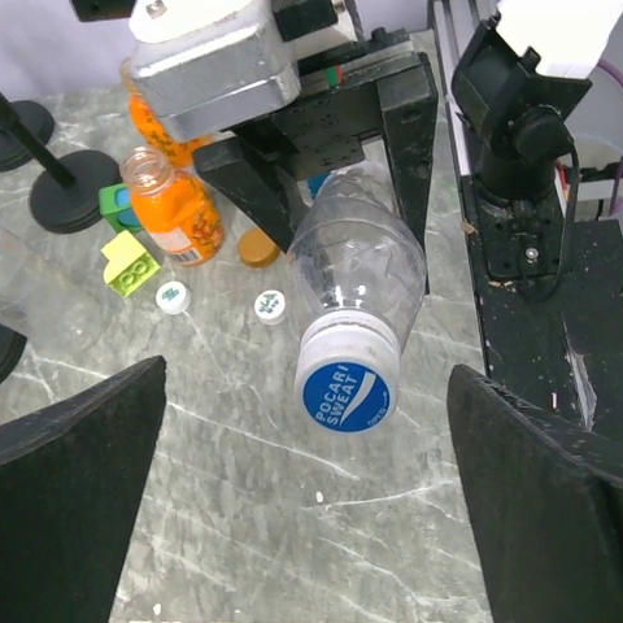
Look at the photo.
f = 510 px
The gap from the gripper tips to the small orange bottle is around 33.1 centimetres.
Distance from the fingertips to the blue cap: 1.4 centimetres.
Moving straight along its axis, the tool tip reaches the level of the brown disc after 27.3 centimetres.
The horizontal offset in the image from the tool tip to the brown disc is 6.3 centimetres to the left.
